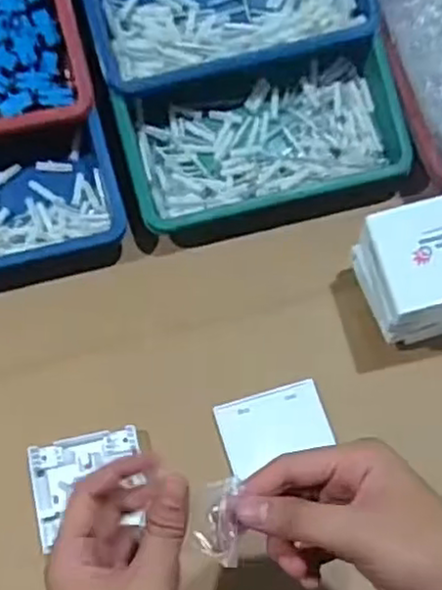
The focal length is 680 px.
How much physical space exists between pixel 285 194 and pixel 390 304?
0.16 metres

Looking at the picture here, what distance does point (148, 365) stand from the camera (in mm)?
627

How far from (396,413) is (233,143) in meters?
0.28

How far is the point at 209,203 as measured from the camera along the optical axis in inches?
24.42

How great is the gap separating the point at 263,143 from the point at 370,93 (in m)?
0.11

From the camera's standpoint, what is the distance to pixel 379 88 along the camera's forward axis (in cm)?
65.8

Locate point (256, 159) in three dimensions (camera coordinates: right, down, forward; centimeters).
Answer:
(3.2, -11.3, 64.2)

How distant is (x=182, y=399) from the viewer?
2.055 ft

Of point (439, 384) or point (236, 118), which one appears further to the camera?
point (236, 118)

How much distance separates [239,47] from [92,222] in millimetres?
192

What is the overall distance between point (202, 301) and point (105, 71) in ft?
0.66

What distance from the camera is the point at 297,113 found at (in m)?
0.66

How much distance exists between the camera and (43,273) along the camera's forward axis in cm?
61.2

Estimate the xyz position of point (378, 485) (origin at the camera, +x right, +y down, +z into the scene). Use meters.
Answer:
(0.082, 0.098, 0.339)

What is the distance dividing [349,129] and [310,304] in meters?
0.16

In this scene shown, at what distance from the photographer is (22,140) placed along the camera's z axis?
25.33 inches

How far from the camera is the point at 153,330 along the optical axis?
63.2 cm

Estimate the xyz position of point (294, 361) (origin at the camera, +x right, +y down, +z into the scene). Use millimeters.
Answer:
(67, 62, 621)

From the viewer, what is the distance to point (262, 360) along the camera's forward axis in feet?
2.06

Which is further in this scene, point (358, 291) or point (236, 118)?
point (236, 118)
